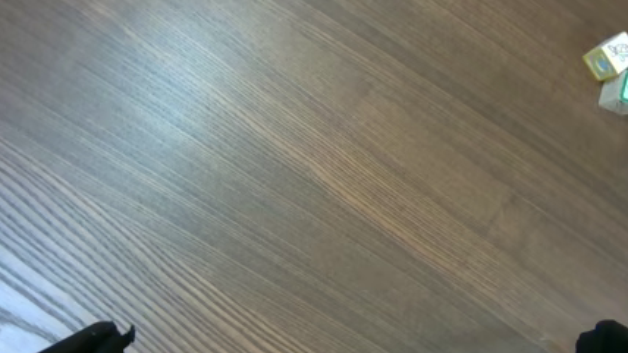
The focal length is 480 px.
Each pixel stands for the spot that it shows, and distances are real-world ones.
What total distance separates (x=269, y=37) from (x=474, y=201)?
0.239m

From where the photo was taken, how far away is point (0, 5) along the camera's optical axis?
42.2 centimetres

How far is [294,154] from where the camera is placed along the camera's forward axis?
424mm

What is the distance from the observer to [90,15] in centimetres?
42.5

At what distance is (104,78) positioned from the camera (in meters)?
0.421

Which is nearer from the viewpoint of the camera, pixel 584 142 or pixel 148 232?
pixel 148 232

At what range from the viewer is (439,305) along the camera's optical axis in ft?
1.378

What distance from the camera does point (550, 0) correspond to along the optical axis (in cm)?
45.3

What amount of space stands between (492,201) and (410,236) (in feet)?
0.281

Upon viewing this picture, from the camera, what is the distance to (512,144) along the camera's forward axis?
43.7 cm

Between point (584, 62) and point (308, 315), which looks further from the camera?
point (584, 62)

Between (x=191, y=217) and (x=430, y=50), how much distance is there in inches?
10.38

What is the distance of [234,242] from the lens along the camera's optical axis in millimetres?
415

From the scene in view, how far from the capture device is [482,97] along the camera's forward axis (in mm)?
439

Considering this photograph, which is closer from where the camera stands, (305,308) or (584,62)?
(305,308)

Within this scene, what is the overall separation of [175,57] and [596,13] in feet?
1.345

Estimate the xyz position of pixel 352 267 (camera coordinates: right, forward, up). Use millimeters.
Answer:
(35, 419, -80)

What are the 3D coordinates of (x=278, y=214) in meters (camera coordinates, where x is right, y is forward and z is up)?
(-0.030, 0.419, -0.033)

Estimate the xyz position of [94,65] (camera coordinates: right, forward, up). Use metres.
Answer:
(-0.185, 0.421, 0.094)

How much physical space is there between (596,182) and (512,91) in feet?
0.398

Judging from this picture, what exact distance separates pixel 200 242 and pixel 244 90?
0.137 meters
